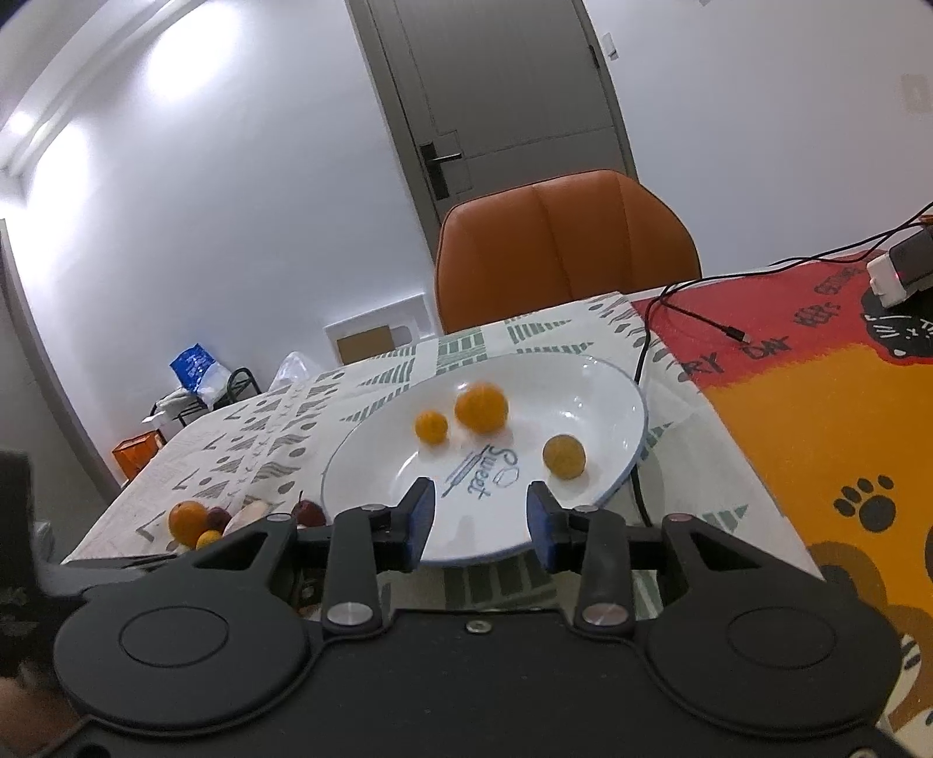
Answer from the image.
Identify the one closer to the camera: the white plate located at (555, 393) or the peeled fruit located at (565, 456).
The peeled fruit
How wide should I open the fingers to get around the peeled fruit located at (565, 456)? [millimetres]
27 millimetres
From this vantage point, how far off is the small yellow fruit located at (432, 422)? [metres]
0.32 metres
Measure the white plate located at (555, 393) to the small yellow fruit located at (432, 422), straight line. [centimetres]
9 centimetres
